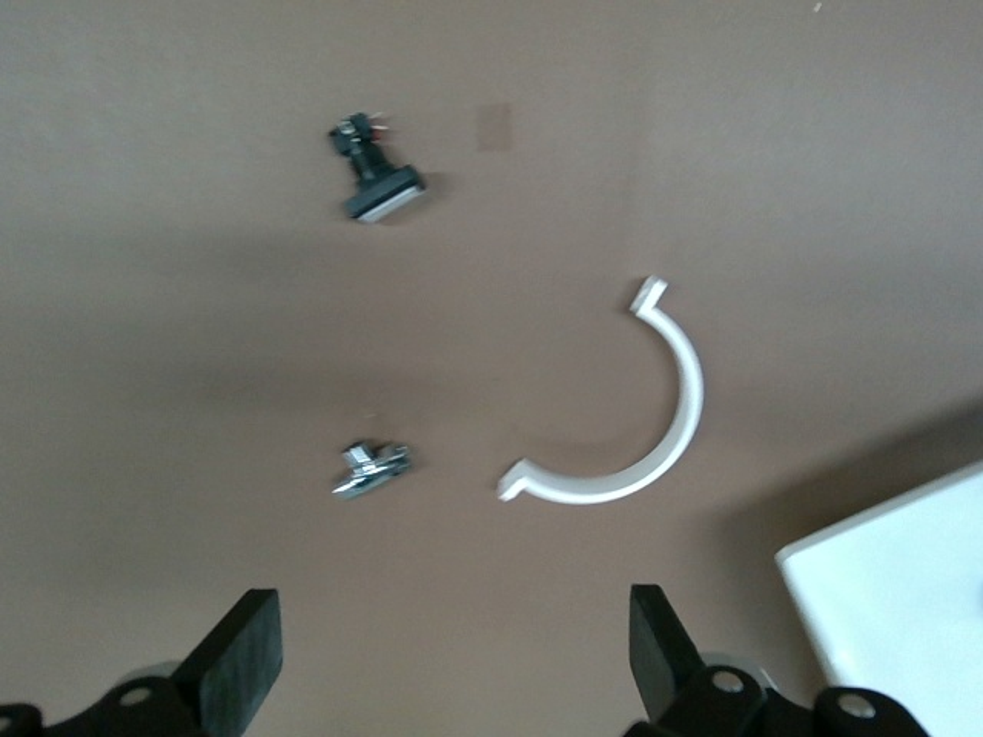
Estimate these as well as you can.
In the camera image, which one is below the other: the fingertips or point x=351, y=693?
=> point x=351, y=693
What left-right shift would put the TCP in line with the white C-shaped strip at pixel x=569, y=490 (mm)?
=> right by 65 millimeters
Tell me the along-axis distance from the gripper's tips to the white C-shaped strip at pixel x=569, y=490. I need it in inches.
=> 11.3 inches
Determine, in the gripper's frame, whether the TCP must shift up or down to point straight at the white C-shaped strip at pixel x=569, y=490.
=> down
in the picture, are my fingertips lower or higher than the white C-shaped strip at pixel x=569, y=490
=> lower
